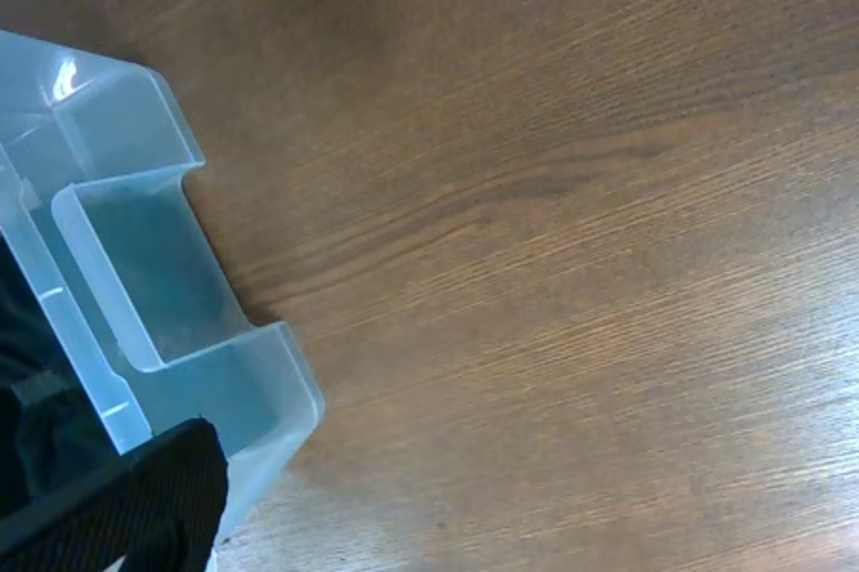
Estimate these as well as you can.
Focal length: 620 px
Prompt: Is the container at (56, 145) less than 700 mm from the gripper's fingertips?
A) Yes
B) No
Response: A) Yes

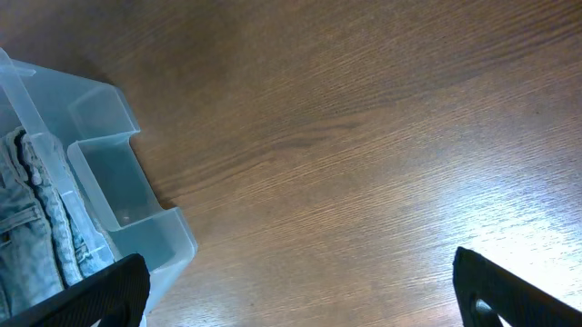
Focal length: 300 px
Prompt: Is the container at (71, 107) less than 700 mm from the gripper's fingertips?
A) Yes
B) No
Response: A) Yes

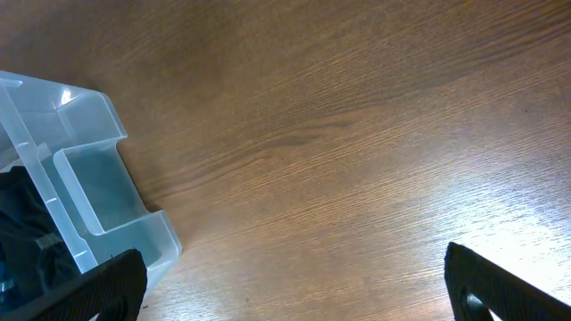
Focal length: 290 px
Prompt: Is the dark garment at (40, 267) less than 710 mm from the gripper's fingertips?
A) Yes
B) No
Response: A) Yes

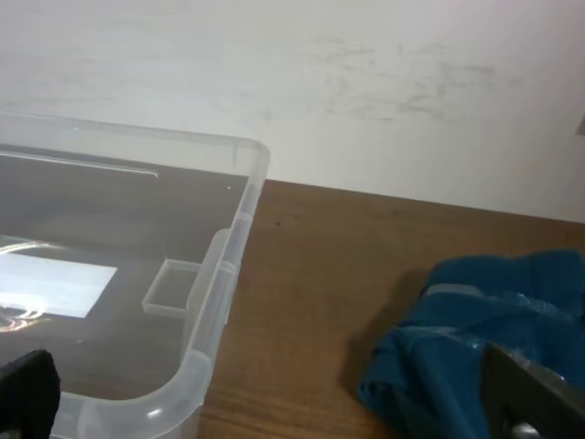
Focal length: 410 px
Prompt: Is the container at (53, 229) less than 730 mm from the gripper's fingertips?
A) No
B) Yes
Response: B) Yes

